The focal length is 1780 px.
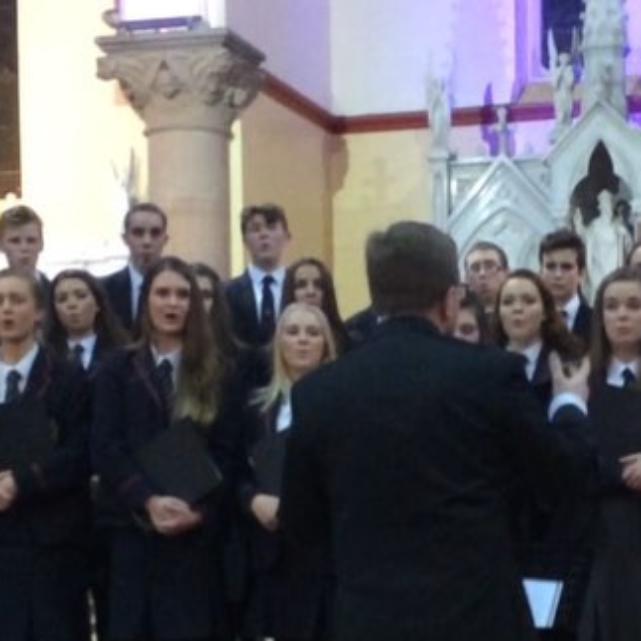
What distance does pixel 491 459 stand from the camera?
9.54ft

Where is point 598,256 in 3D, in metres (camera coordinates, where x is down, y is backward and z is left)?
(-0.40, -11.15, -1.74)

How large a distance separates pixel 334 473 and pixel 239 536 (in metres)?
1.84

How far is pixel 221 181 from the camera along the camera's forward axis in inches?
426

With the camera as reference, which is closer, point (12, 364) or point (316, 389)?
point (316, 389)

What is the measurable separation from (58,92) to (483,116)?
2.97m

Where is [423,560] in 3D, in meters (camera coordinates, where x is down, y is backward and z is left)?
(0.39, -2.87, -0.17)

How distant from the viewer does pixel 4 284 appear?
4781 millimetres

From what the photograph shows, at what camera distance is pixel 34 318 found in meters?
4.87

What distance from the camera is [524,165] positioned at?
38.1 feet

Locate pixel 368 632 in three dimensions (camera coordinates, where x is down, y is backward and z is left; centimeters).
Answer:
(51, -289, -8)

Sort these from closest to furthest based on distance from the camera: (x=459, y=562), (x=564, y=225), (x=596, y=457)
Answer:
(x=459, y=562)
(x=596, y=457)
(x=564, y=225)

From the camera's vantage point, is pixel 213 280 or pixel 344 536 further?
pixel 213 280

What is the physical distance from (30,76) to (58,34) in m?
0.35

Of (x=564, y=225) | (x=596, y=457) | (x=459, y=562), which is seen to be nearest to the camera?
(x=459, y=562)

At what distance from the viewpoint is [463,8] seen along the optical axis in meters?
12.9

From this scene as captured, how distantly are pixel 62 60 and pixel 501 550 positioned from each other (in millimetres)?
9949

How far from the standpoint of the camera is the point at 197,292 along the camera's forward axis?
4734 mm

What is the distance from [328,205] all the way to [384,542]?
1032 centimetres

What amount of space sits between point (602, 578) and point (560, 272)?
115 cm

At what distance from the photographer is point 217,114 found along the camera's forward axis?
10671 millimetres

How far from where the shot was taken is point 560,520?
3.68m

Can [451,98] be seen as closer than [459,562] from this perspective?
No
